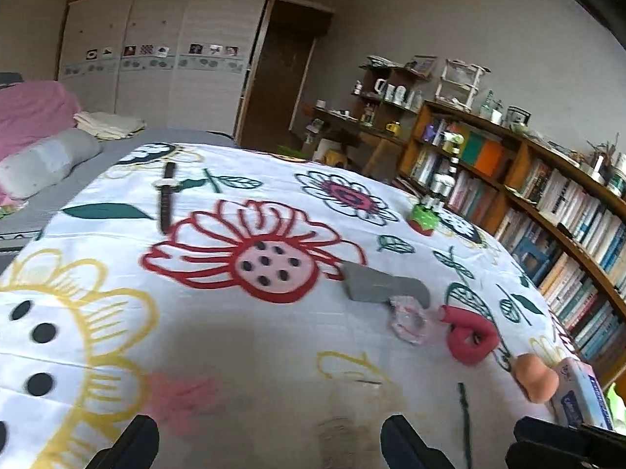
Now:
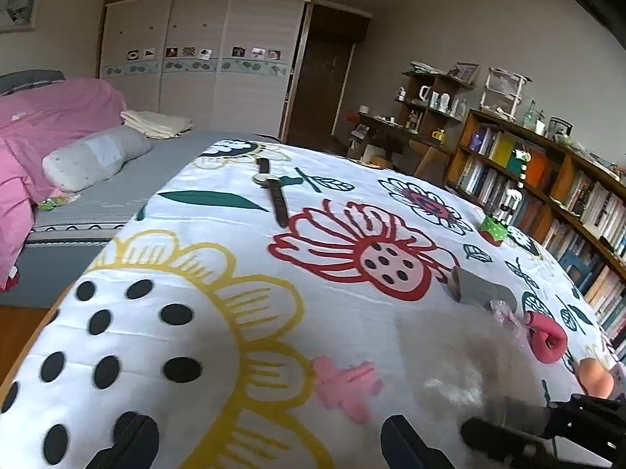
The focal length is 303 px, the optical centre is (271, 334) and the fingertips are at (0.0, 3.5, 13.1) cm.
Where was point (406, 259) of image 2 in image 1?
[294, 257]
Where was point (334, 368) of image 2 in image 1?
[172, 381]
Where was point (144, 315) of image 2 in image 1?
[20, 334]
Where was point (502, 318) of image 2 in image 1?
[409, 314]
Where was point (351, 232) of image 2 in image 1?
[236, 233]
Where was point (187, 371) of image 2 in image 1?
[43, 385]
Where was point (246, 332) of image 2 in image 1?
[96, 347]
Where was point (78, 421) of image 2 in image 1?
out of view
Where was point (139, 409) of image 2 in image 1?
[6, 419]
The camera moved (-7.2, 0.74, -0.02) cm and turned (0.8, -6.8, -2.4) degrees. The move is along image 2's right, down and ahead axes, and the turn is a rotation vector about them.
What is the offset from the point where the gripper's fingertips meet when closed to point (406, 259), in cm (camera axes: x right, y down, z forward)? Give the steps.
Match in image 1: (294, 257)
Lens distortion: too large to triangulate
Depth ≈ 25.4 cm
Right of the camera ≈ 12.4 cm
Down from the camera ≈ -6.9 cm
From the fingertips = (right, down, depth) − fingertips = (12.4, -6.9, 25.4) − (0.0, 3.5, 13.1) = (12.4, -10.4, 12.3) cm
Between the fingers? no
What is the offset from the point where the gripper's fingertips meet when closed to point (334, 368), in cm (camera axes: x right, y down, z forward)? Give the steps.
Match in image 1: (172, 381)
Lens distortion: small
Corrected for the turn = (172, 381) rotated by (-0.8, 6.8, 2.4) degrees = (208, 380)
Disparity in x = 208 − 334 = -126 px
Pixels from centre = 208 − 271 = -63 px
Depth = (focal length × move right − pixels from centre × move ahead) ÷ disparity = (303 × (-7.2) − (-63) × (-0.02)) ÷ (-126) = (-2181.6 − 1.26) ÷ (-126) = -2182.86 ÷ (-126) = 17.3 cm
Right of the camera = (x − centre x) × depth ÷ focal length = (334 − 271) × 17.3 ÷ 303 = 3.6 cm
Down from the camera = (y − centre y) × depth ÷ focal length = (368 − 334) × 17.3 ÷ 303 = 1.9 cm
From the fingertips = (right, down, depth) − fingertips = (3.6, 1.9, 17.3) − (0.0, 3.5, 13.1) = (3.6, -1.6, 4.2) cm
Between the fingers? no
